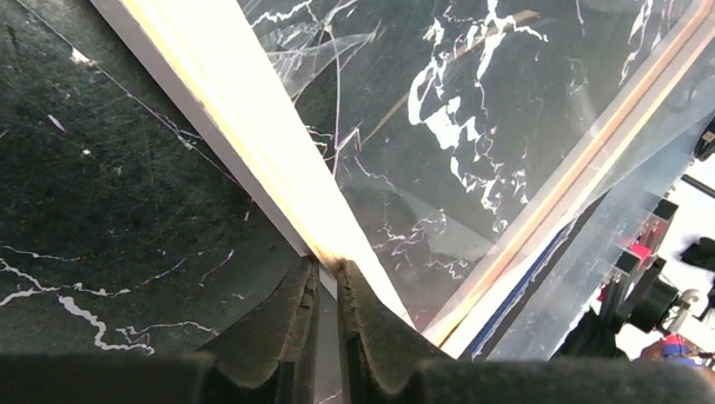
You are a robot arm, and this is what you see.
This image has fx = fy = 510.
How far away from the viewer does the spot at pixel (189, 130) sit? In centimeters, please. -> ~11.0 cm
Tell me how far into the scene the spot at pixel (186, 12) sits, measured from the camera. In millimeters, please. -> ~91 mm
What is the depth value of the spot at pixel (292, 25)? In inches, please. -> ~4.6 in
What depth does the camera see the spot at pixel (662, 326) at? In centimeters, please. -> ~104.6 cm
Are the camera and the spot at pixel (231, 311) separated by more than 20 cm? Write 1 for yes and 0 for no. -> 0
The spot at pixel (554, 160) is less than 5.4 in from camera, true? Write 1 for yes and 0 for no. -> 0
